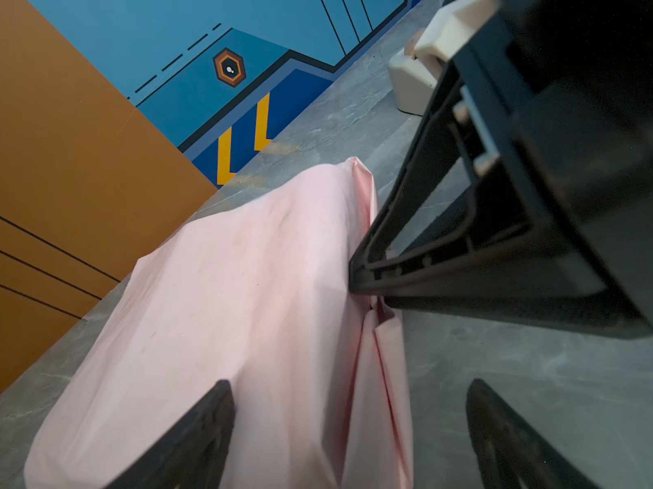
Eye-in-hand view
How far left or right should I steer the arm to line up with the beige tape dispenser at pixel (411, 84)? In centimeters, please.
6.4 centimeters right
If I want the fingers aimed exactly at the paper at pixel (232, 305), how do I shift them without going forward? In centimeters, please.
5.6 centimeters left, 0.2 centimeters up
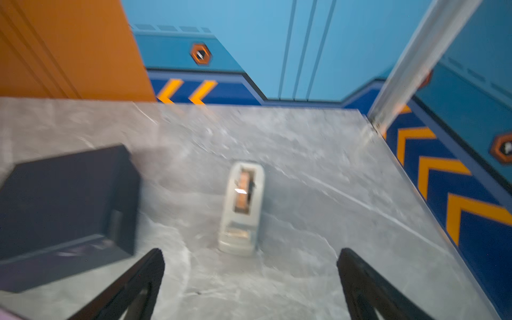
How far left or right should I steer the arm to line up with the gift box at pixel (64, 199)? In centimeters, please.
21.1 centimeters left
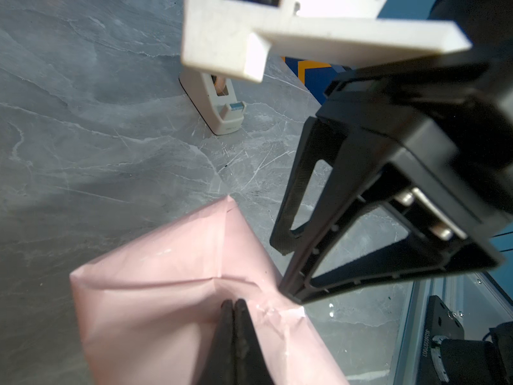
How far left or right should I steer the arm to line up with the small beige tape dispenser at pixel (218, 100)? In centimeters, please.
2.0 centimeters left
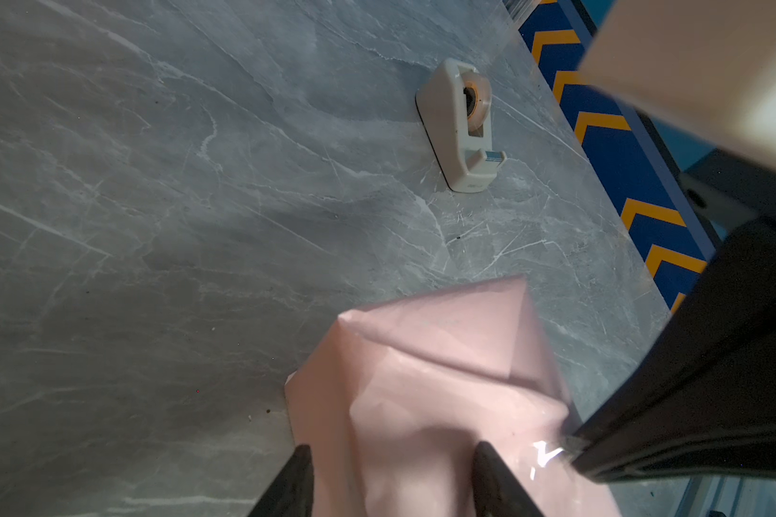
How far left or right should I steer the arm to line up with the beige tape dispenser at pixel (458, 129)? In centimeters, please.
6.7 centimeters right
